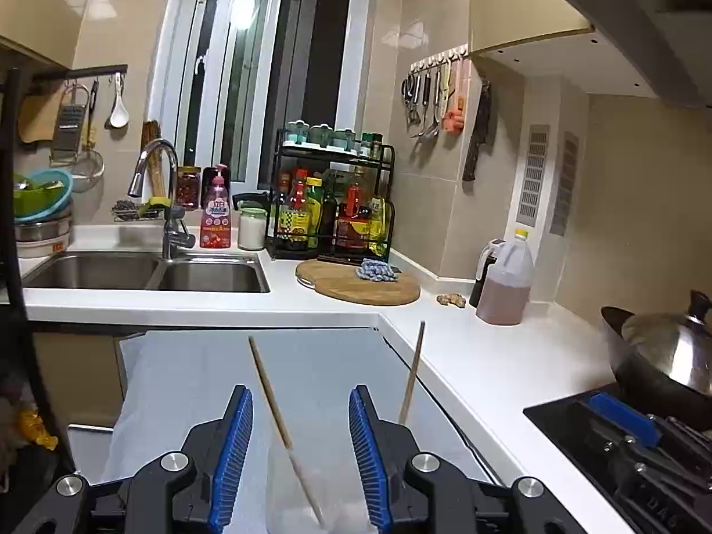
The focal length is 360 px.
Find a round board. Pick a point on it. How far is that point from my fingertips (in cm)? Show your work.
Where the fingertips would meet: at (302, 397), depth ≈ 13.1 cm
Round board: at (361, 285), depth ≈ 91.6 cm
Ahead = object depth − fingertip depth = 91.6 − 13.1 = 78.5 cm
Right of the fingertips ≈ 15.0 cm
Down from the fingertips ≈ -8.5 cm
Straight-line distance = √(ahead² + right² + down²) = √(78.5² + 15.0² + (-8.5)²) = 80.4 cm
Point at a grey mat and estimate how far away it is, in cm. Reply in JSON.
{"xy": [210, 392], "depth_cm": 54.4}
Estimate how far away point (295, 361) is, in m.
0.656
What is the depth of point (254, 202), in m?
1.250
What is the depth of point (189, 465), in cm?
7.4
